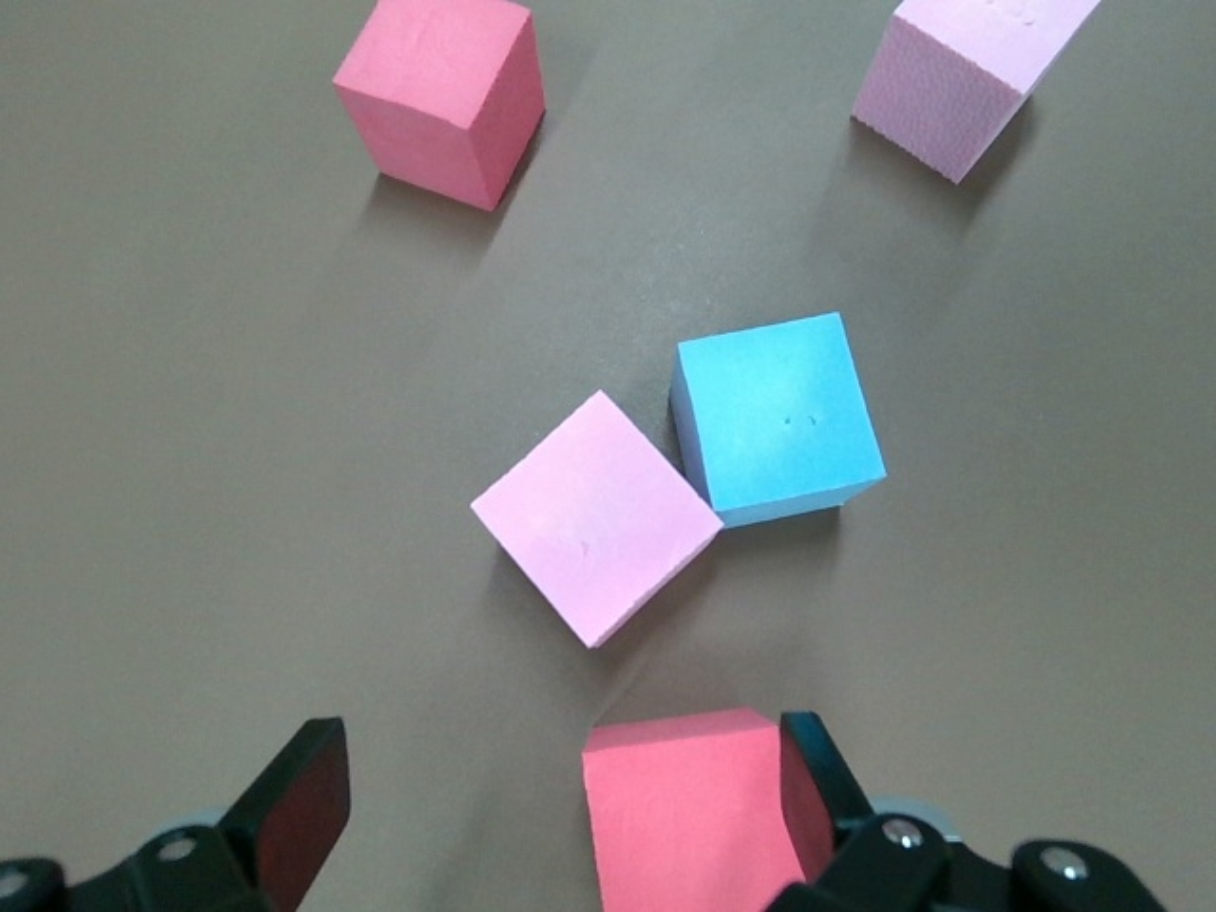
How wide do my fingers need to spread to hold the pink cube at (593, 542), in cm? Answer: 6.0 cm
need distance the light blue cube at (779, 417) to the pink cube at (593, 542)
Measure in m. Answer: 0.076 m
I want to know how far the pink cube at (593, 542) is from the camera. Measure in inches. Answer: 9.5 in
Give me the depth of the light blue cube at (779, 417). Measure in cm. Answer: 24.9 cm
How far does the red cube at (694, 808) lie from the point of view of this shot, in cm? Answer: 22.5 cm
